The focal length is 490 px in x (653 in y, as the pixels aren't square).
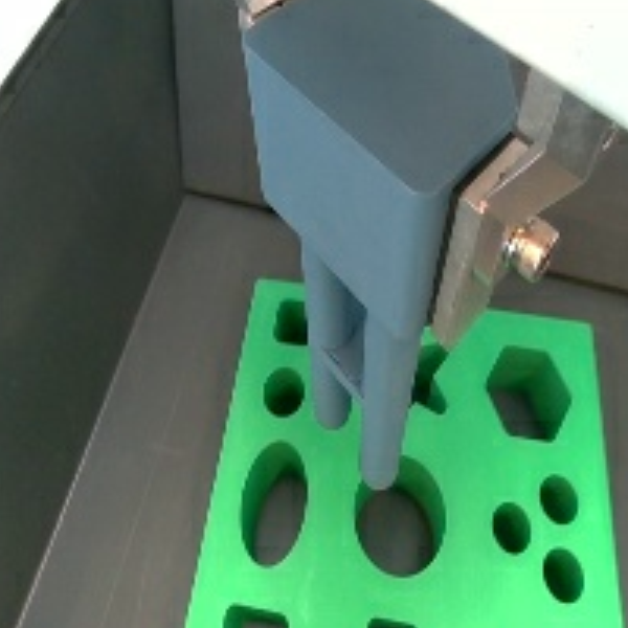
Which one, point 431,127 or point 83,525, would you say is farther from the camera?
point 83,525

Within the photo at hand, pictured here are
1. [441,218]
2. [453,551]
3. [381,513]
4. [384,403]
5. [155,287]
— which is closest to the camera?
[441,218]

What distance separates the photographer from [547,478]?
285 mm

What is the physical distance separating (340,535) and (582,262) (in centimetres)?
25.5

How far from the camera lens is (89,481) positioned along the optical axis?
35.2cm

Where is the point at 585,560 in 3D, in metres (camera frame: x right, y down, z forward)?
(0.150, 0.102, 0.261)

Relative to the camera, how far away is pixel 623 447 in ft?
1.097

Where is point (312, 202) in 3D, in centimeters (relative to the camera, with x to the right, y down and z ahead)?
(0.0, -2.5, 14.9)

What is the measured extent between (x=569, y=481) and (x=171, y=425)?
26.9 cm

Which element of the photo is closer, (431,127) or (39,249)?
(431,127)

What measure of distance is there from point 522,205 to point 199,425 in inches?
11.69

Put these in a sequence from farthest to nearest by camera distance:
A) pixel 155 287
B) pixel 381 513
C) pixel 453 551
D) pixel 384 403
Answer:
pixel 155 287 > pixel 381 513 > pixel 453 551 > pixel 384 403

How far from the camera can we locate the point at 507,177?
0.110 meters

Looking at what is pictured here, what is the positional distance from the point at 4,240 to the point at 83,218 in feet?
0.193

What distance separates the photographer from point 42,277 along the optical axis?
0.328 m

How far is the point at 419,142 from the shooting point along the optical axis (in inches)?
4.80

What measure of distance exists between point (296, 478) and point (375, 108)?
0.812 feet

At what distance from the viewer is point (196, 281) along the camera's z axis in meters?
0.416

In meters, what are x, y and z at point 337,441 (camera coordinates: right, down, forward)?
(0.015, 0.058, 0.300)

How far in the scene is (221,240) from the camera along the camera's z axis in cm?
43.2

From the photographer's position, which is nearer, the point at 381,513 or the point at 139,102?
the point at 381,513

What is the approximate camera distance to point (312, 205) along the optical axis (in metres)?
0.150

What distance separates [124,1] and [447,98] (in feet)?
1.098
